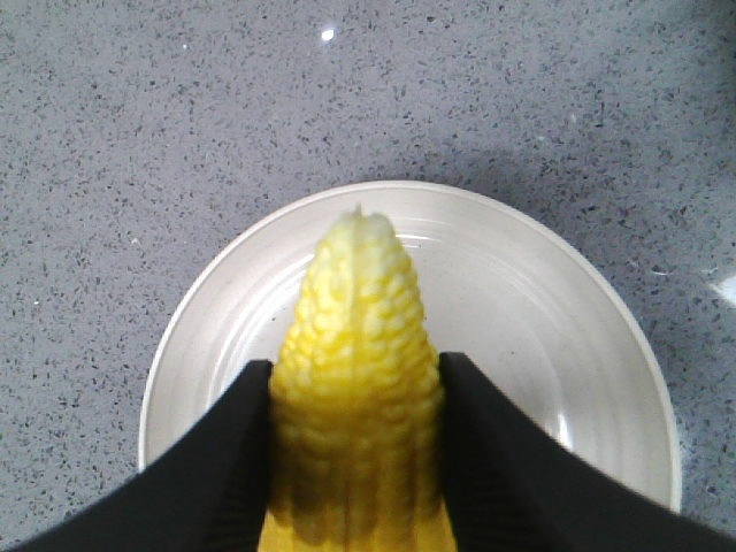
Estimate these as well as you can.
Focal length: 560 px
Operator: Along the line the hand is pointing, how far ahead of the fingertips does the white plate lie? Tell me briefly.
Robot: Roughly 94 millimetres.
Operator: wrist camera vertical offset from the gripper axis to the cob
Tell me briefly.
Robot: 16 millimetres up.
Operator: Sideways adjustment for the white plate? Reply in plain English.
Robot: 64 millimetres to the right to line up with the white plate.
